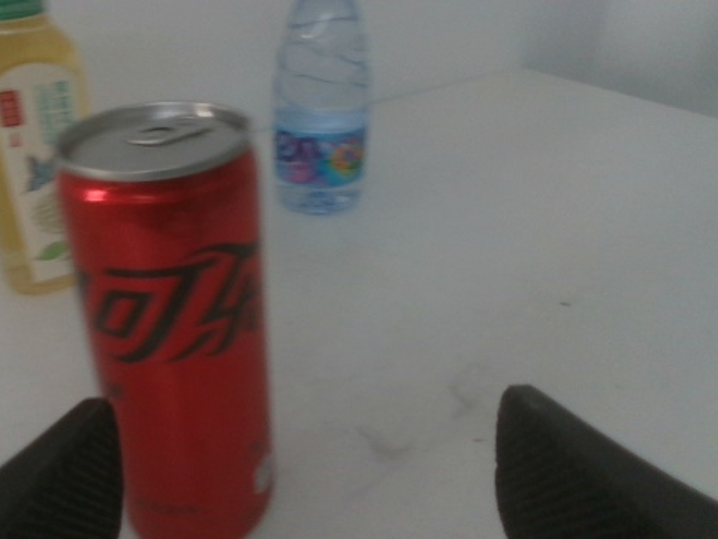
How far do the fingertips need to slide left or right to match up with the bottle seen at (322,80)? right by 2.1 centimetres
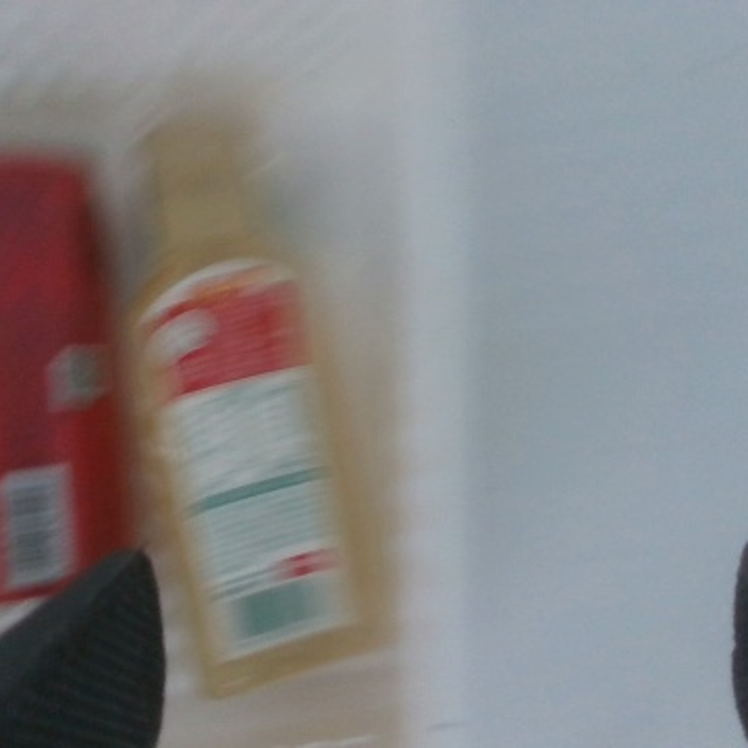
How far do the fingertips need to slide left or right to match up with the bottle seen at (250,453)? left by 5.2 centimetres
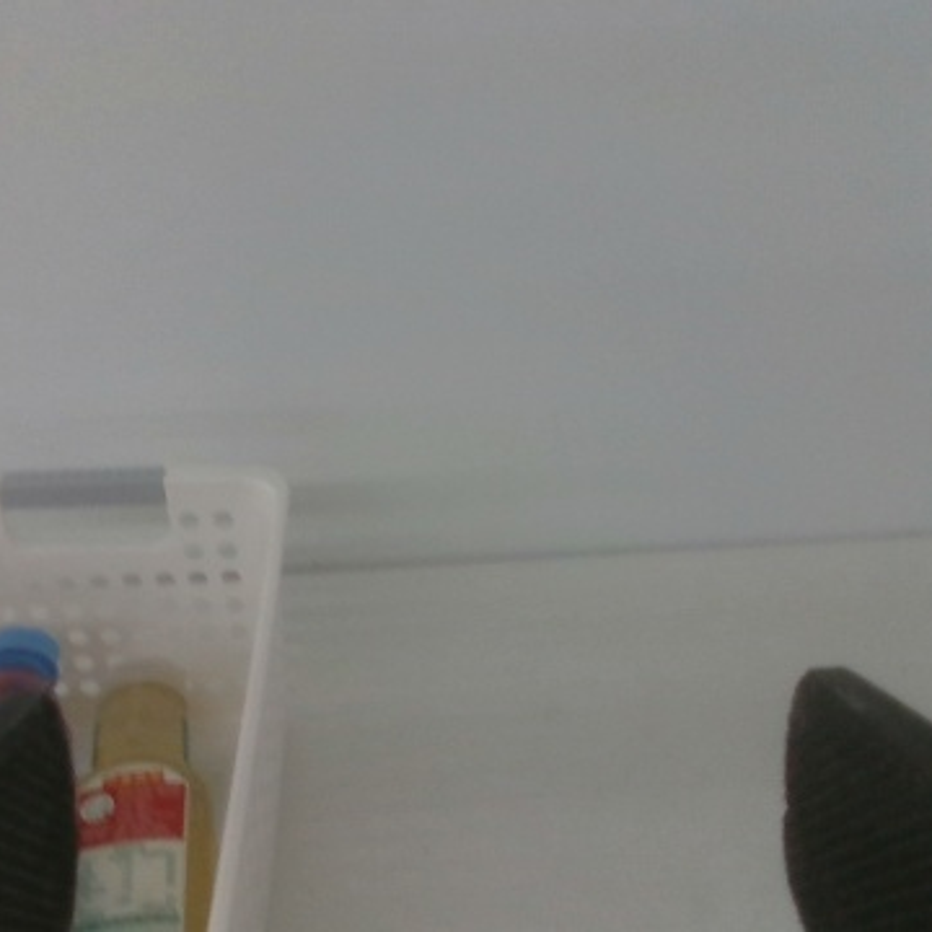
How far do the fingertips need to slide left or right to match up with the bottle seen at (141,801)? left by 10.4 centimetres
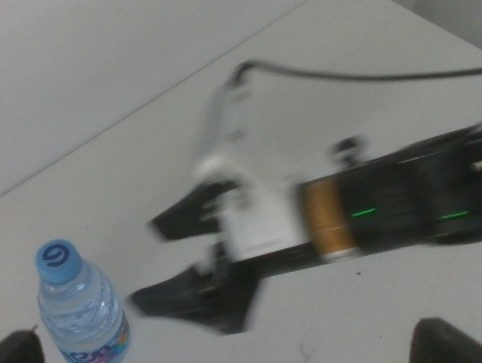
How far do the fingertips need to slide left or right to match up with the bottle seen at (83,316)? left by 10.3 centimetres
